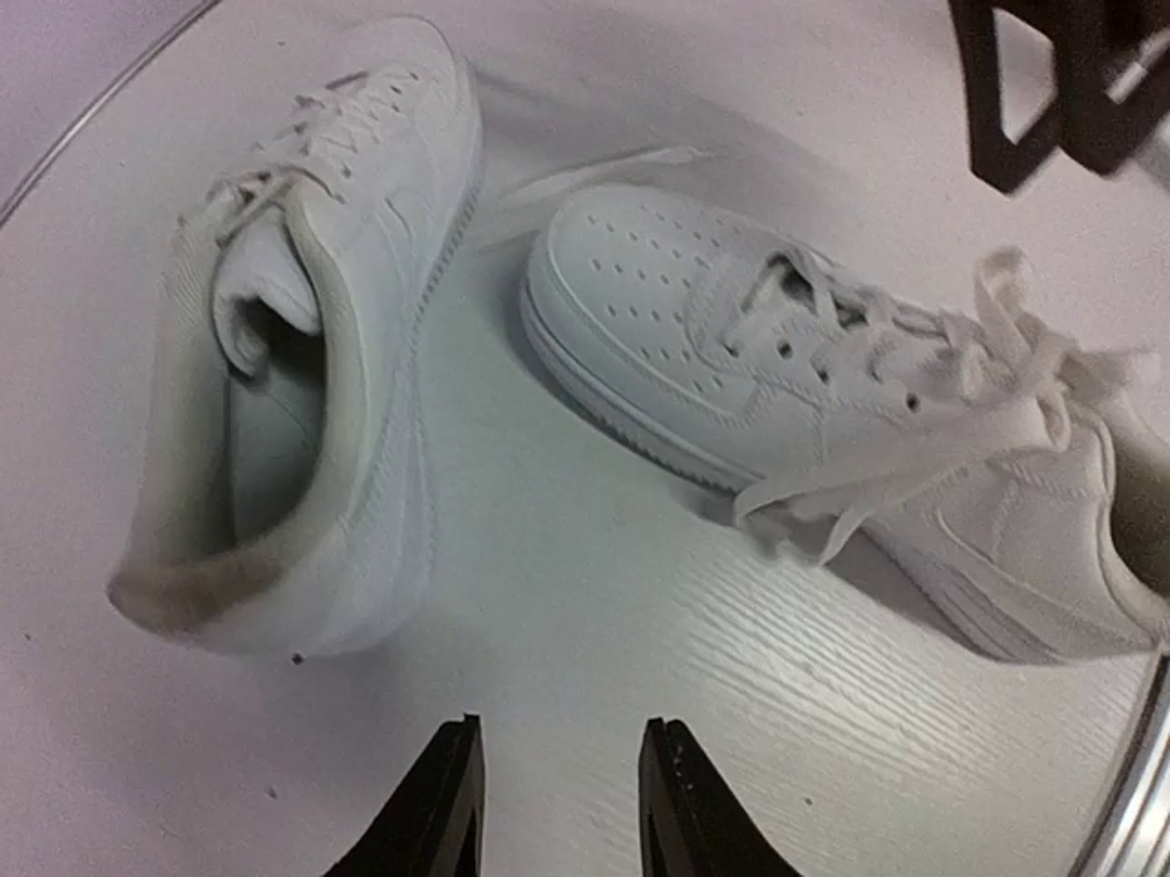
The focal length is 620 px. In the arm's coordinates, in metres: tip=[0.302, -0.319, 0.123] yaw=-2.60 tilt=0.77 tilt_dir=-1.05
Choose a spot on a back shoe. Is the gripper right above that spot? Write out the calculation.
Back shoe: pixel (350, 349)
Going straight down, the gripper lands at: (566, 683)
Gap right in the picture ≈ -0.054 m
Gap up in the picture ≈ 0.085 m
Picture right, in the arm's axes = (cos(yaw), sin(yaw)) = (cos(-2.60), sin(-2.60)) = (-0.857, -0.516)
Picture up, in the arm's axes = (-sin(yaw), cos(yaw)) = (0.516, -0.857)
Move = gap right · picture right + gap up · picture up = -0.054 · (-0.857, -0.516) + 0.085 · (0.516, -0.857) = (0.090, -0.045) m
Goal = tip + move = (0.302, -0.319) + (0.090, -0.045) = (0.392, -0.364) m
Distance to move = √(0.090² + (-0.045)²) = 0.101 m
Lined up (within 0.02 m)? 0.101 ≥ 0.02, so no
